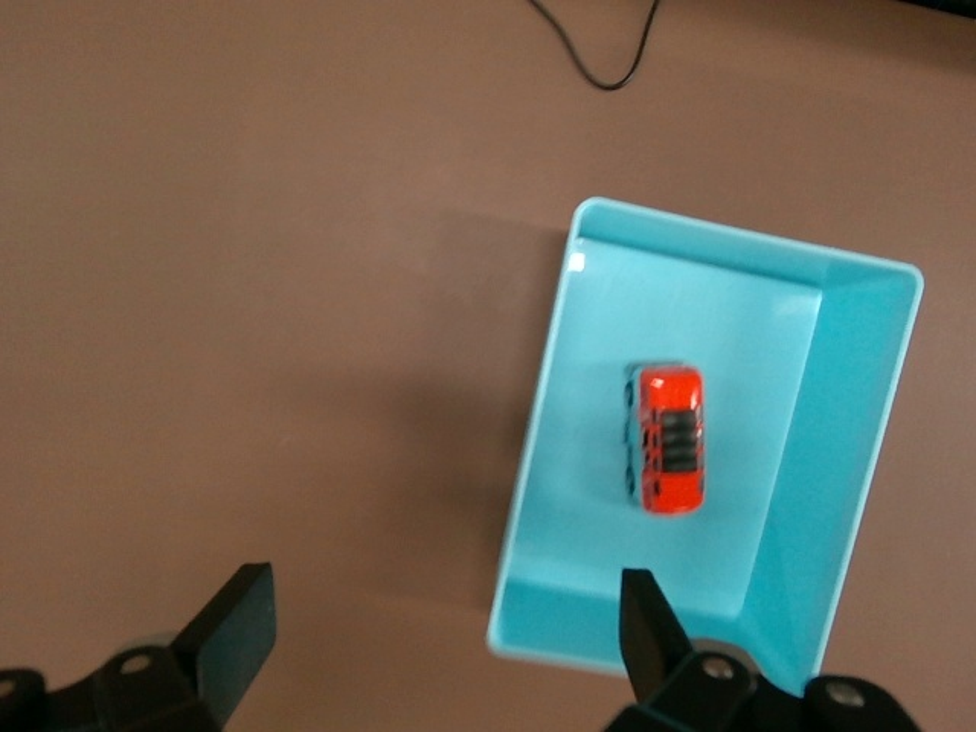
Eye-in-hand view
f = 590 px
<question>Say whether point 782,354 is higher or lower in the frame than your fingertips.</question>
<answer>In the frame, point 782,354 appears higher than the fingertips.</answer>
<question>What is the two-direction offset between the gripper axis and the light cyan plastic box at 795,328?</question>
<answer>Go 26.9 cm right and 5.4 cm up.</answer>
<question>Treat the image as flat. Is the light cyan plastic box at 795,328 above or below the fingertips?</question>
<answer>In the image, the light cyan plastic box at 795,328 is above the fingertips.</answer>
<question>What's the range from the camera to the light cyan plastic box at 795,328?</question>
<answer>Around 49.4 cm.</answer>
